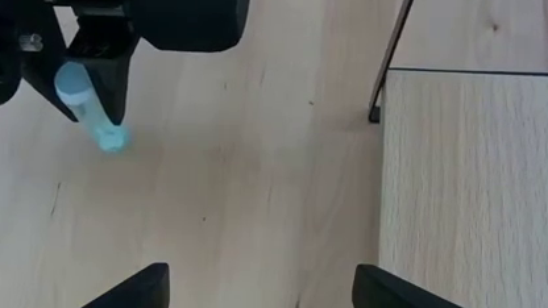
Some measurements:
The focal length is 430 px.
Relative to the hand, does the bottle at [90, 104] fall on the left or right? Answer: Left, judging by the image.
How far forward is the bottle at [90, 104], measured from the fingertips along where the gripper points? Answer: 14.4 centimeters in the pointing direction.
